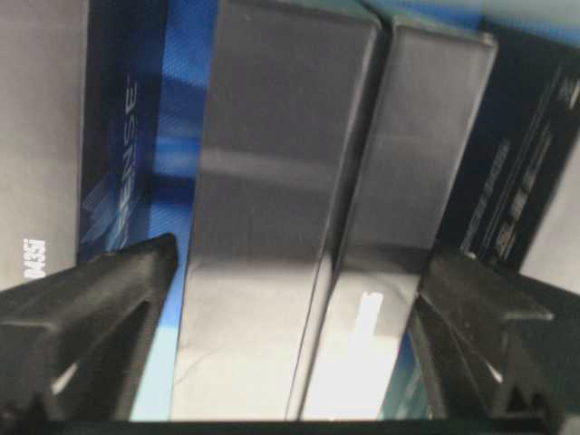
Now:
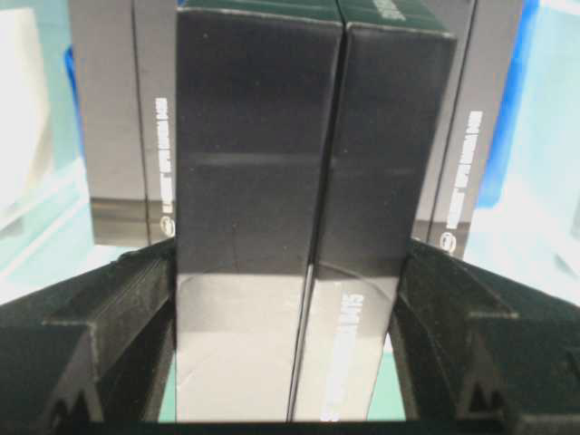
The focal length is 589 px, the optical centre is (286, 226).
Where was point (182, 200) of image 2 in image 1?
moved
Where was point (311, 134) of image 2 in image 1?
moved
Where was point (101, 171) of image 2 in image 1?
out of view
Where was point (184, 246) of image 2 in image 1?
moved
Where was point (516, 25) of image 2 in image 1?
out of view
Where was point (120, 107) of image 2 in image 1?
out of view
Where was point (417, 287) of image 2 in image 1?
on the gripper
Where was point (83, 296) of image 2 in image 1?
on the gripper
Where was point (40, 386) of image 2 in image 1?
on the gripper
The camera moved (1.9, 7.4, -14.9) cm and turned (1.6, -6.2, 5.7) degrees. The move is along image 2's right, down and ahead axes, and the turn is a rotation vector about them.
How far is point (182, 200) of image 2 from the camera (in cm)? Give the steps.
Same point in image 1: it moved, so can't triangulate
Depth by eye ≈ 12.3 cm
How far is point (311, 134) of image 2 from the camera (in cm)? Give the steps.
Same point in image 1: it moved, so can't triangulate
Depth by eye ≈ 11.6 cm
